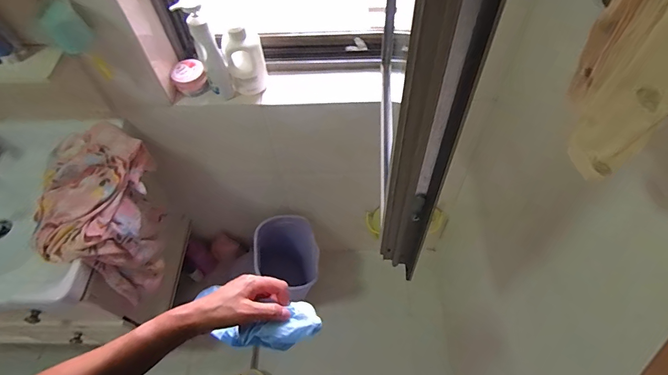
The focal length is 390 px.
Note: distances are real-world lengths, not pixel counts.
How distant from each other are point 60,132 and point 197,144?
41.5 cm

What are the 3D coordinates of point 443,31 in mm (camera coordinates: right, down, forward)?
(88, -124, 312)

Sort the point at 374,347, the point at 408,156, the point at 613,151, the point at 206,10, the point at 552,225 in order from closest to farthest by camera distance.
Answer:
1. the point at 613,151
2. the point at 408,156
3. the point at 552,225
4. the point at 206,10
5. the point at 374,347

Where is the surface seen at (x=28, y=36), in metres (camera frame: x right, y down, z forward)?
(-0.642, -0.317, 0.821)

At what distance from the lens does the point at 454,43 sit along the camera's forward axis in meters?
0.317

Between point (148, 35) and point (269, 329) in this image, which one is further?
point (148, 35)

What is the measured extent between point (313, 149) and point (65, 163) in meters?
0.954

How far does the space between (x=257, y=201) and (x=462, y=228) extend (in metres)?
0.860

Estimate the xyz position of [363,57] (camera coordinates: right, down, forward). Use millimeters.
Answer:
(80, -350, 1052)

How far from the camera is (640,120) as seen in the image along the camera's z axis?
312 mm

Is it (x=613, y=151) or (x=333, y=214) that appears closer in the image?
(x=613, y=151)

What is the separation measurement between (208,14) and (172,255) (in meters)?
0.890

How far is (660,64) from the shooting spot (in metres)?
0.285

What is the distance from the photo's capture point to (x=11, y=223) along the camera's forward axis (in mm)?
1136

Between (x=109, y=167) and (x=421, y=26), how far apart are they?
87.6 cm

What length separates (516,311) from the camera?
92.1 centimetres

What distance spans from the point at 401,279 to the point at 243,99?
1.133 m

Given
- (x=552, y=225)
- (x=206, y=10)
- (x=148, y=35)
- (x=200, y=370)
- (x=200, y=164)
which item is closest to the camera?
(x=552, y=225)

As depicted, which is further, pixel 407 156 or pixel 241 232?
pixel 241 232

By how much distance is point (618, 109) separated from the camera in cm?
32.9

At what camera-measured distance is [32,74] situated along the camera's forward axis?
83.4 cm

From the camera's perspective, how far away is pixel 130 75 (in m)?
0.966

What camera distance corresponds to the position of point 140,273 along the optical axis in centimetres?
106.7
